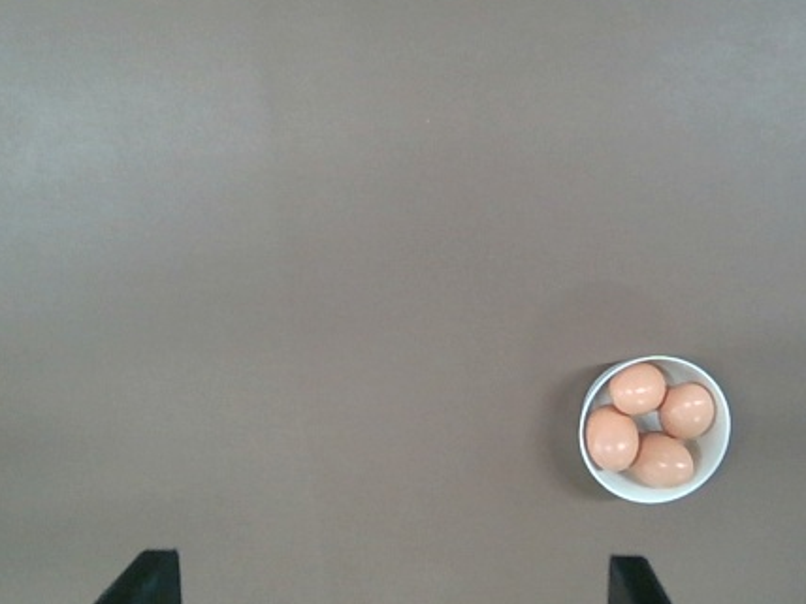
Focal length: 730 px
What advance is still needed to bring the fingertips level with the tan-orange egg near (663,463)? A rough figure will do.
About 38 cm.

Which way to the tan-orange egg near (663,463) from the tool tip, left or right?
Looks like right.

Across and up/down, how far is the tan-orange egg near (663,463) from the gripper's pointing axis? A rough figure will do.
You'd move 18 cm right and 11 cm down.

